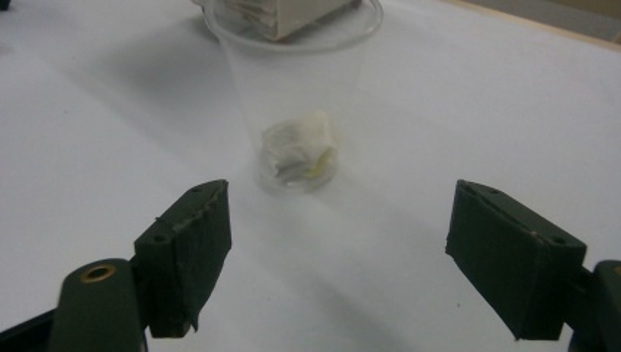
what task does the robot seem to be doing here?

It looks like the open gripper is being lined up with a clear cup on the table, maybe to pick it up.

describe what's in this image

Two black gripper jaws sit either side of a white tabletop, with a clear cup-like container ahead that has something crumpled and whitish at its near end, and a pale, boxy item at the top edge.

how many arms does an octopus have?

An octopus has eight arms.

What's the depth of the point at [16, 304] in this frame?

About 144 mm.

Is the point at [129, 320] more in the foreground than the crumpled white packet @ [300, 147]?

Yes.

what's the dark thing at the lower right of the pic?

That's one of the gripper's black jaws.

